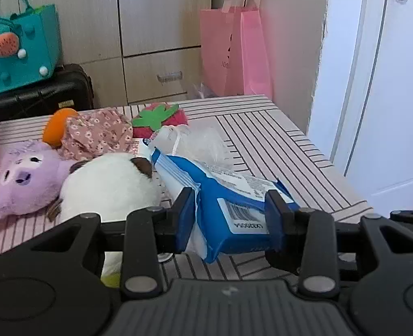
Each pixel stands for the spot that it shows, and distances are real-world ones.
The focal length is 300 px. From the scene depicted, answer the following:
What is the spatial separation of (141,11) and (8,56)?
48.7 cm

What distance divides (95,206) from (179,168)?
0.189ft

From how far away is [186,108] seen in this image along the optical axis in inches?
16.10

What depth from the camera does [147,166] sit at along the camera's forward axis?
198 mm

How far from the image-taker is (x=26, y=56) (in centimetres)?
71.3

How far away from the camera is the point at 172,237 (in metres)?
0.11

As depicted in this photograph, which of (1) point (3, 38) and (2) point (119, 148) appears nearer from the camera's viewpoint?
(2) point (119, 148)

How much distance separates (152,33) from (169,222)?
103.7cm

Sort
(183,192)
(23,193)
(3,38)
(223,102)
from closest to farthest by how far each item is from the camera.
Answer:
(183,192) → (23,193) → (223,102) → (3,38)

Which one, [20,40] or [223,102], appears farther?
[20,40]

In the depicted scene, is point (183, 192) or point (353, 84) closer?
point (183, 192)

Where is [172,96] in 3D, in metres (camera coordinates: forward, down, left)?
(1.191, -0.286, 0.140)

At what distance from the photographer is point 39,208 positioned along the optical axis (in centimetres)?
23.8

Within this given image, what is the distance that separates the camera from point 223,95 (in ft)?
2.82

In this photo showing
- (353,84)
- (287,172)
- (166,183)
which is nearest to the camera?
(166,183)

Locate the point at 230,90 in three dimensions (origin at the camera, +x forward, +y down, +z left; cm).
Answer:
(80.7, -20.9, -6.6)

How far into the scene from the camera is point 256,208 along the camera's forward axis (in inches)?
6.41

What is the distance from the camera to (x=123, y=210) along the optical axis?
179 millimetres

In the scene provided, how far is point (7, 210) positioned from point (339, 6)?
59.7 centimetres

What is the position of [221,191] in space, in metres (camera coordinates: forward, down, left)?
(0.163, 0.013, -0.008)

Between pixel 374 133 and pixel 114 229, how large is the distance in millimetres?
748

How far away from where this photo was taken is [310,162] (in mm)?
315
